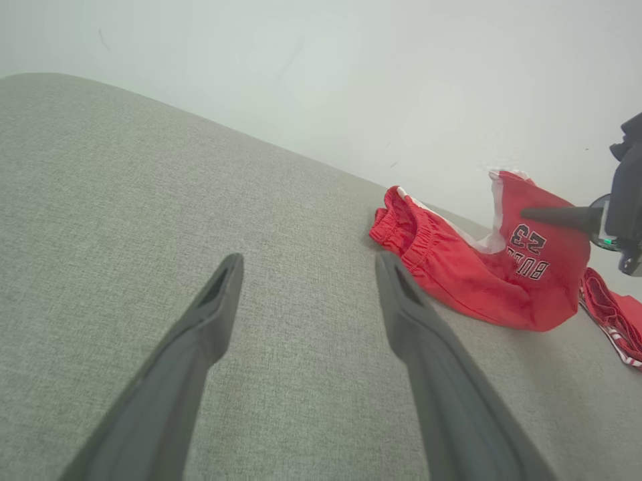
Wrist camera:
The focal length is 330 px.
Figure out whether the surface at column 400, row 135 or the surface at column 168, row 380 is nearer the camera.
The surface at column 168, row 380
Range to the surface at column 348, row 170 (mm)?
~720 millimetres
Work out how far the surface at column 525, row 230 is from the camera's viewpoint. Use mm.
~324 millimetres
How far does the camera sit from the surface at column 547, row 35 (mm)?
~598 millimetres
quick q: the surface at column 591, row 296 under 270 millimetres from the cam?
No
